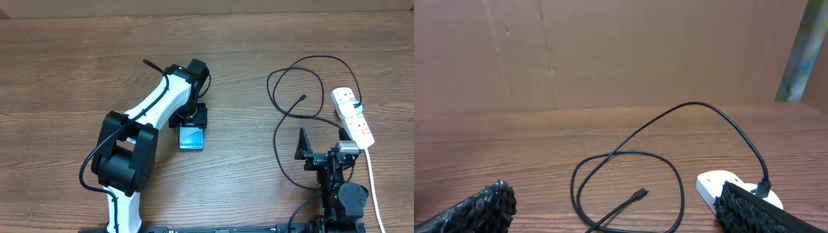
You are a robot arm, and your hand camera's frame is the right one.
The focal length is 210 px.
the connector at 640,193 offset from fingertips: Right: 3.2cm / down: 17.1cm / forward: 17.1cm.
